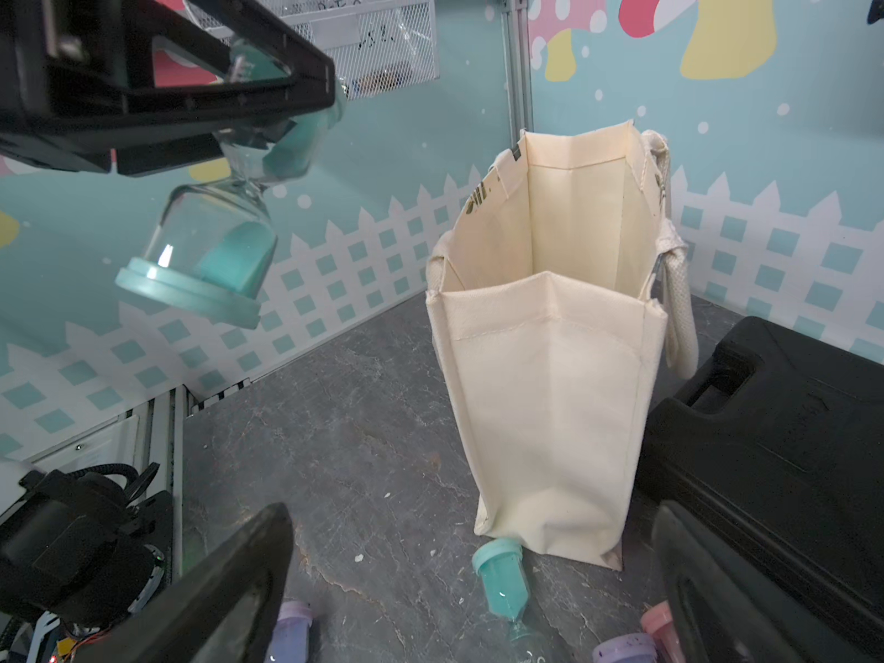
Question: By how much, and which way, is the black case seen at (x=816, y=452) off to the side of the gripper? Use mm.
Answer: Roughly 274 mm to the right.

Question: how far till the fingertips are even with the bag seen at (x=551, y=325)
Use mm.
Answer: Close to 128 mm.

Question: lateral delta fingertips to the bag seen at (x=551, y=325)
Use mm.
Answer: From here, 43 mm to the right.

Question: How far to go forward till I'm level with the black case seen at (x=816, y=452)? Use mm.
Answer: Roughly 163 mm ahead of the tips.

